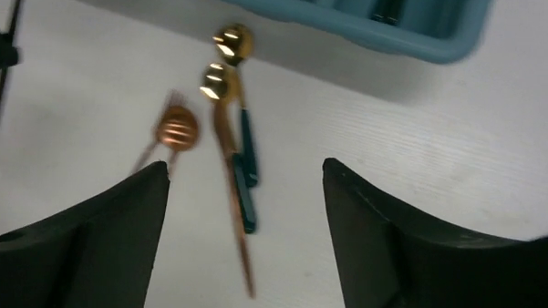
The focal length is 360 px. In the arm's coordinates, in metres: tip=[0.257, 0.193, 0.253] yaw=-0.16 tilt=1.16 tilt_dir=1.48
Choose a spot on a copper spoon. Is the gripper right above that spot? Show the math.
Copper spoon: pixel (176, 127)
Going straight down, the gripper lands at: (292, 201)
Gap right in the picture ≈ -0.119 m
Gap up in the picture ≈ 0.080 m
Picture right, in the arm's axes = (cos(yaw), sin(yaw)) = (cos(-0.16), sin(-0.16)) = (0.987, -0.159)
Picture up, in the arm's axes = (-sin(yaw), cos(yaw)) = (0.159, 0.987)
Move = gap right × picture right + gap up × picture up = -0.119 × (0.987, -0.159) + 0.080 × (0.159, 0.987) = (-0.105, 0.098) m
Target = tip + move = (0.257, 0.193) + (-0.105, 0.098) = (0.152, 0.291) m
Distance to move = √((-0.105)² + 0.098²) = 0.144 m
Lined up (within 0.02 m)? 0.144 ≥ 0.02, so no
